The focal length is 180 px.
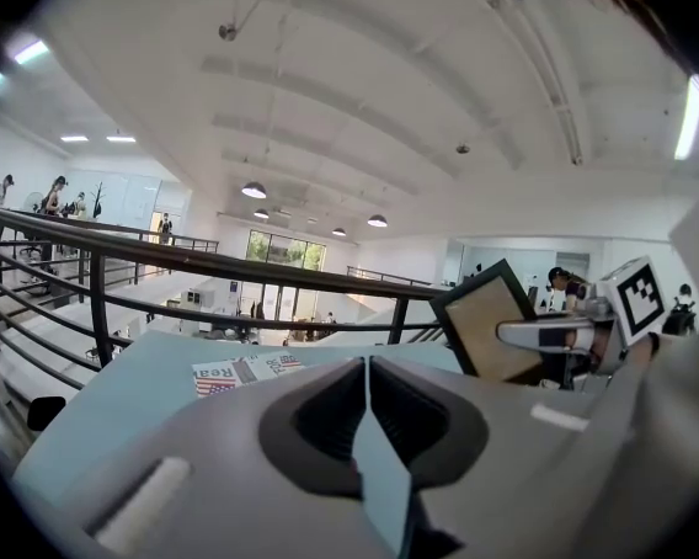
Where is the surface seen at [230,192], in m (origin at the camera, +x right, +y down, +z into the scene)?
(-3.753, -2.655, 4.926)

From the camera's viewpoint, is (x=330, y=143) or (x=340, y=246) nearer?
(x=330, y=143)

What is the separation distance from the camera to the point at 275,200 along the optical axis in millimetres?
5465

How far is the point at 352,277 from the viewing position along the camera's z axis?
784mm

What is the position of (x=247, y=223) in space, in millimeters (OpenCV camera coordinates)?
(-3302, -1772, 5454)

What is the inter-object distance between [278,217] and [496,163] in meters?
6.120

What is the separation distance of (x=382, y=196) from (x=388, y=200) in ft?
0.856

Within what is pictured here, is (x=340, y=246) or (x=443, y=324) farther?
(x=340, y=246)

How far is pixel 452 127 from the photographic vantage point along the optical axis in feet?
7.347

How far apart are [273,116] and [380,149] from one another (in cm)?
220.6

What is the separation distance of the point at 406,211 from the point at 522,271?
11.615 ft

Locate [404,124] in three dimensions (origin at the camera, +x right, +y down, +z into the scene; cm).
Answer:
(92.0, -267.0, 251.3)

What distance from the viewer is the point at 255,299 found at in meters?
6.123

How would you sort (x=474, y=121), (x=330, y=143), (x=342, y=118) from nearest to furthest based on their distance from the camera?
(x=474, y=121), (x=342, y=118), (x=330, y=143)

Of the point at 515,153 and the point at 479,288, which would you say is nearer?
the point at 479,288

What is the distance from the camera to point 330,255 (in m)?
6.439

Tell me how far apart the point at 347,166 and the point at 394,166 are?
111.3 centimetres

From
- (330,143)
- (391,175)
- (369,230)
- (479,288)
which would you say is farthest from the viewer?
(369,230)

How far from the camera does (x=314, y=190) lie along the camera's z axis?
16.732 ft

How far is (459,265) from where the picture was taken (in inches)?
189.02

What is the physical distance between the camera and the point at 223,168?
13.068 ft

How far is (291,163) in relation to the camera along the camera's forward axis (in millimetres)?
3999

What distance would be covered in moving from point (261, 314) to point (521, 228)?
292.38 inches
